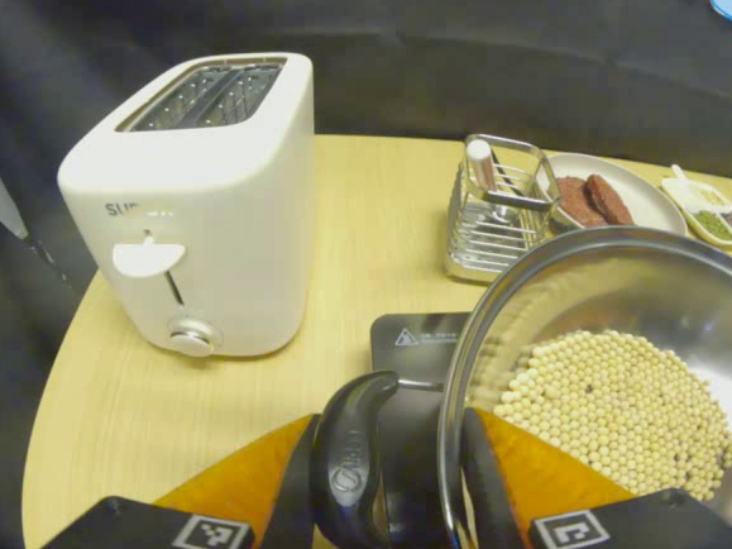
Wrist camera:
The spot at pixel (468,437) or the spot at pixel (626,337), which one's closer?
The spot at pixel (468,437).

Say the depth of the spot at pixel (61,85).
Roughly 407 mm.

the spot at pixel (383,74) further than 600 mm from cam
Yes or no?
No.

please estimate depth for the spot at pixel (120,77)
Roughly 422 mm.

Checking: how far is the spot at pixel (613,500) from my camera right now?
Roughly 72 mm.

Camera distance of the spot at pixel (527,466)?
Roughly 99 mm.

Based on this photo, what's the distance between the spot at pixel (468,437) and the spot at pixel (626,337)?
Roughly 166 mm.

Find the distance between the spot at pixel (527,466) and the spot at pixel (613,500).
Roughly 31 mm.

